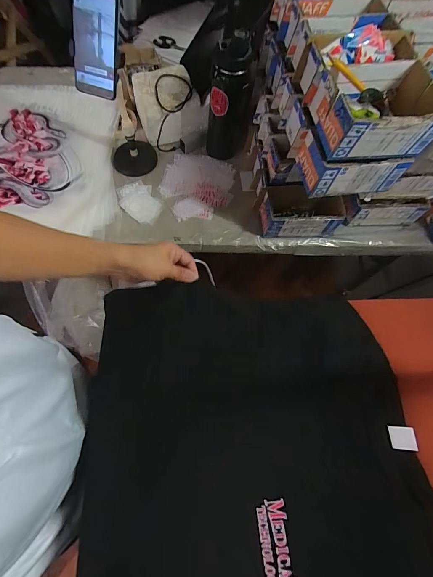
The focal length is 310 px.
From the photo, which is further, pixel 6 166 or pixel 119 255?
pixel 6 166

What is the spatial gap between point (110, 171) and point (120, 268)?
40.9cm

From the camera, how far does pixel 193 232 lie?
0.68 metres

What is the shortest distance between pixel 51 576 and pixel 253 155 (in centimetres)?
147.3

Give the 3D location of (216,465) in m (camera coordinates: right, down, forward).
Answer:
(-0.003, 0.241, 0.444)

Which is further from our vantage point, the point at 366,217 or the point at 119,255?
the point at 366,217

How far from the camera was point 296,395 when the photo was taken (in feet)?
1.51

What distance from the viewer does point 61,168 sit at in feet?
2.29

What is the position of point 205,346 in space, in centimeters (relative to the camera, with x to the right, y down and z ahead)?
(-1.9, 8.6, 47.7)

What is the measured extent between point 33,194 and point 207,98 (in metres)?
0.47

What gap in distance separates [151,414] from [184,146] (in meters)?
0.62

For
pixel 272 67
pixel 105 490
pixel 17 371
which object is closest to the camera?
pixel 17 371

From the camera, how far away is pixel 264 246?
697 mm

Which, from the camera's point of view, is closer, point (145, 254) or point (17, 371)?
point (17, 371)

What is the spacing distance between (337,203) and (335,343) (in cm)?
37.8

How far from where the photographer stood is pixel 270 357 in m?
0.47

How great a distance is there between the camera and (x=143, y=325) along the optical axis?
477 mm

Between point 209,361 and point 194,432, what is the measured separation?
101 millimetres

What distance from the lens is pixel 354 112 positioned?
47.8 centimetres

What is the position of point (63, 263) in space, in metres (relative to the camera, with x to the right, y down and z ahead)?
(-0.209, -0.035, 0.400)

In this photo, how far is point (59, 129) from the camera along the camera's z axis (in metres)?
0.76

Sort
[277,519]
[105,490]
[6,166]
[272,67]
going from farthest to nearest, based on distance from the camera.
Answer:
[6,166], [272,67], [105,490], [277,519]

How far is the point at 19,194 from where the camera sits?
0.66m
